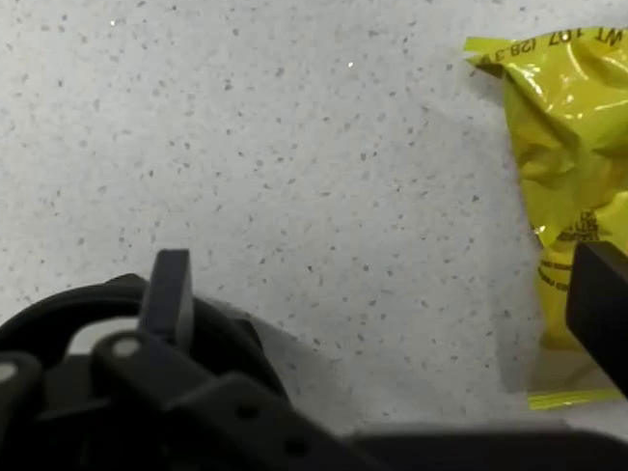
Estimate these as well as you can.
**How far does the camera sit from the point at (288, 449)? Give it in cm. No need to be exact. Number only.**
9

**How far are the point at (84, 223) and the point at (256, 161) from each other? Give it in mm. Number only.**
79

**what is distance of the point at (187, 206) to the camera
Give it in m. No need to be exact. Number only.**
0.29

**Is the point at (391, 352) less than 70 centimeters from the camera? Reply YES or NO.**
YES.

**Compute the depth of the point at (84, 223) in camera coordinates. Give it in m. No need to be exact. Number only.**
0.29

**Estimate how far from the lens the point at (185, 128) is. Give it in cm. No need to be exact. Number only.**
28

